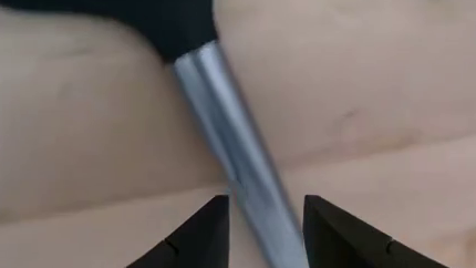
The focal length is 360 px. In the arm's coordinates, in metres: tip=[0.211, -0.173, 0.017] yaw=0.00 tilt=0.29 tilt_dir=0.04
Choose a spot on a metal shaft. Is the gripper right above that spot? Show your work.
Metal shaft: at (238, 171)
Where the gripper would land: (252, 193)
Error right in the image ≈ -0.005 m
Error up in the image ≈ 0.008 m
Image right, in the arm's axes = (cos(yaw), sin(yaw)) = (cos(0.00), sin(0.00)) = (1.000, 0.000)
Image up, in the arm's axes = (-sin(yaw), cos(yaw)) = (0.000, 1.000)
Move = error right × image right + error up × image up = -0.005 × (1.000, 0.000) + 0.008 × (0.000, 1.000) = (-0.005, 0.008) m
New position = tip + move = (0.211, -0.173) + (-0.005, 0.008) = (0.206, -0.165) m
Length of the move = √((-0.005)² + 0.008²) = 0.009 m
Lined up (within 0.02 m)? 0.009 < 0.02, so yes
